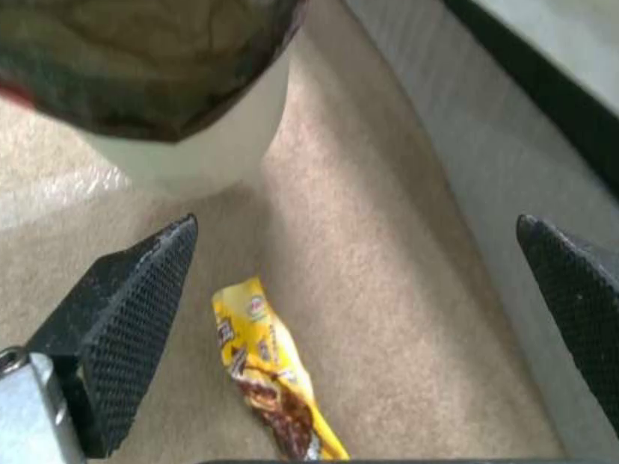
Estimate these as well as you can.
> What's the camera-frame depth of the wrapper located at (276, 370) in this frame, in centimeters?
40.8 cm
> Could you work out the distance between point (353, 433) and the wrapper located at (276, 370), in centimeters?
10.0 cm
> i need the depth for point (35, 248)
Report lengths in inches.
18.5 in
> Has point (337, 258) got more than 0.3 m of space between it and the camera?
yep
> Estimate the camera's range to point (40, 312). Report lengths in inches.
17.1 in
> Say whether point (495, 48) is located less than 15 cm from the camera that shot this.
nope
